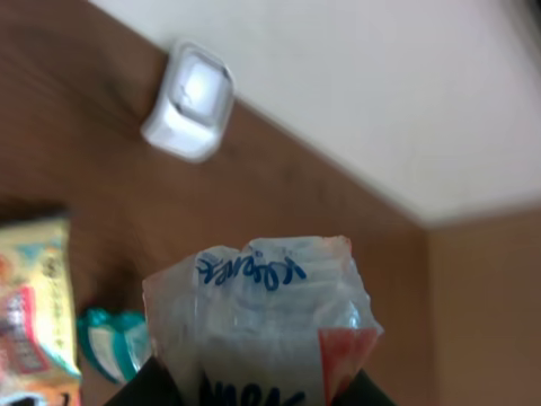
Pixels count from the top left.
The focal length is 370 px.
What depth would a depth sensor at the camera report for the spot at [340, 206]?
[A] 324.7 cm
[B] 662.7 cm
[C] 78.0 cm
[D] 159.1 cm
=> C
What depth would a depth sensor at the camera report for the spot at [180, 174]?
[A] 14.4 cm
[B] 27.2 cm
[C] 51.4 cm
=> C
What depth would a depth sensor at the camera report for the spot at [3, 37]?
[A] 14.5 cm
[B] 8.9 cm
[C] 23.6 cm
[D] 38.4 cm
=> D
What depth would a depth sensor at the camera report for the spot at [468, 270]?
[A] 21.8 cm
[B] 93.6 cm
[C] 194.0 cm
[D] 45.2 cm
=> B
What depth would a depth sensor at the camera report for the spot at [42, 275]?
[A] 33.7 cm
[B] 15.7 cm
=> A
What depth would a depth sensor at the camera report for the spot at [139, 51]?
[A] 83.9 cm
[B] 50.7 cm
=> B
